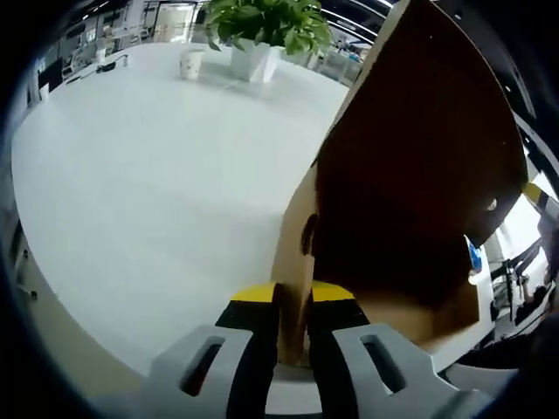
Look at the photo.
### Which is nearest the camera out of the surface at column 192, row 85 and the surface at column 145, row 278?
surface at column 145, row 278

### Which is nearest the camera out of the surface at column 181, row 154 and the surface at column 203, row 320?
surface at column 203, row 320

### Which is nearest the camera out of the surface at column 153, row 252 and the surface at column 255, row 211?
surface at column 153, row 252

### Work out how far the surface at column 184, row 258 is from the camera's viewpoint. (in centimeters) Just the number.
14.8

